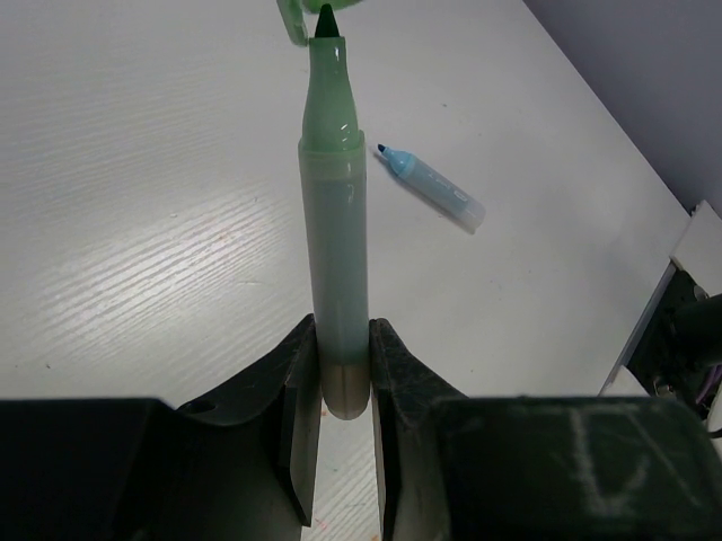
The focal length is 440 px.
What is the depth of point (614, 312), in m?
0.416
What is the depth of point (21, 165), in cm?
22.3
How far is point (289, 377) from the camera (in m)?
0.091
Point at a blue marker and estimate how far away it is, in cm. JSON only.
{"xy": [417, 175], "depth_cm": 34.3}
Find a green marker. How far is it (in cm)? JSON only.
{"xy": [332, 151], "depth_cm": 8.9}
